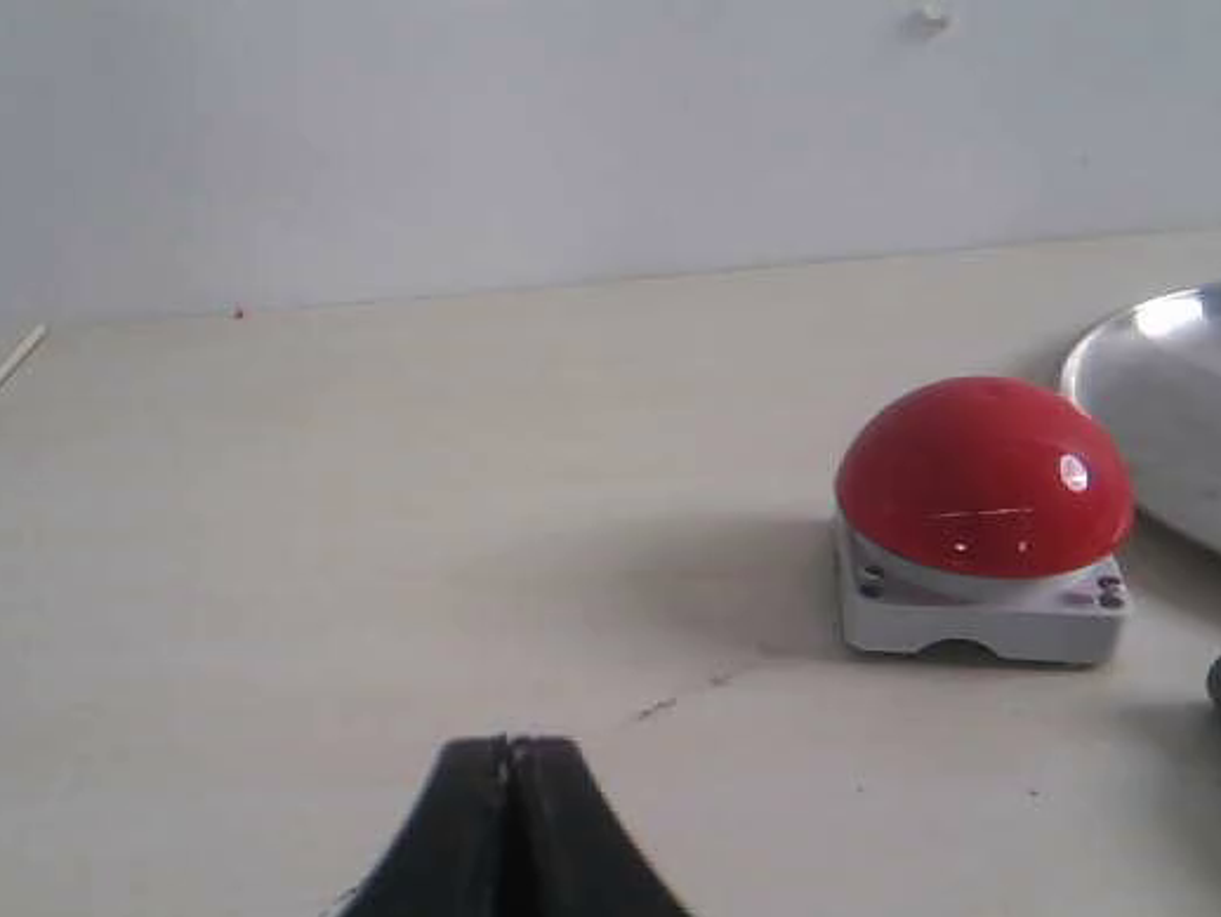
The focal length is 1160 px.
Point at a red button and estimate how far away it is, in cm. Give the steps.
Position in the image: (984, 477)
Opposite edges: (977, 647), (989, 379)
Size in pixels = √((989 − 977)² + (647 − 379)²) = 268 px
Actual size ≈ 8.7 cm
Depth = focal length × actual size ÷ size in pixels = 1160 × 8.7 ÷ 268 = 37.7 cm
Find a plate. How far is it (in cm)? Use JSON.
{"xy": [1179, 390], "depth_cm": 49.6}
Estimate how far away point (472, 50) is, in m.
0.600
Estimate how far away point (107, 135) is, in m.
0.636
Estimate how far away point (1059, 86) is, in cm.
59.8
